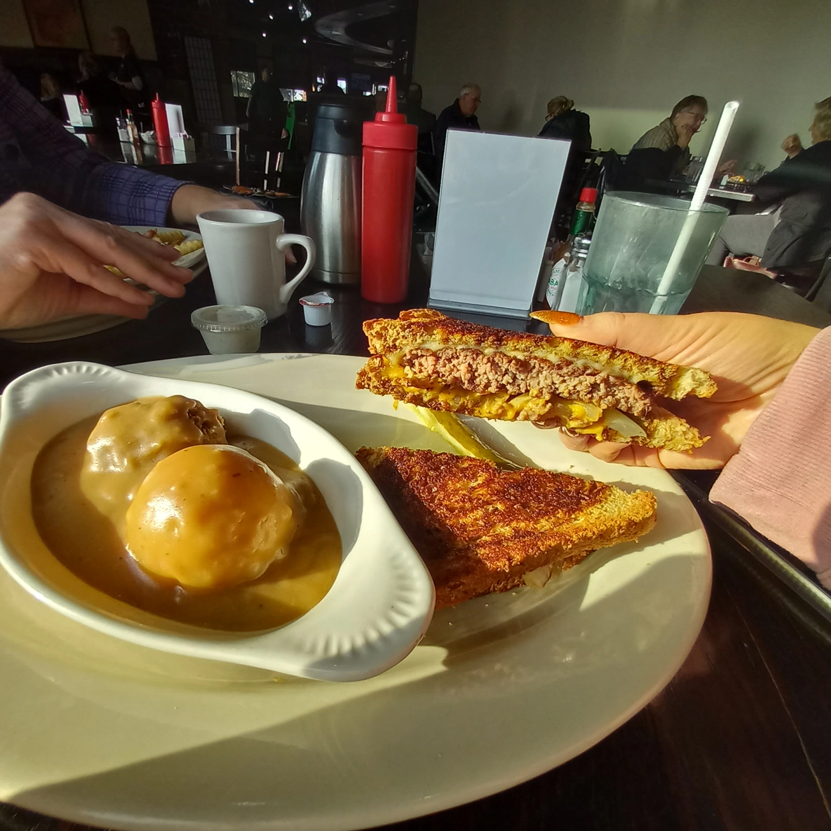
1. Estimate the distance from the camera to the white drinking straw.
44.4 cm
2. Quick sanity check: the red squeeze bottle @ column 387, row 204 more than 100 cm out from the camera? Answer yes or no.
no
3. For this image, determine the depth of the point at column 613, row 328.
36.9 cm
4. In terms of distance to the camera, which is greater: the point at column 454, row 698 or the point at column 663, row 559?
the point at column 663, row 559
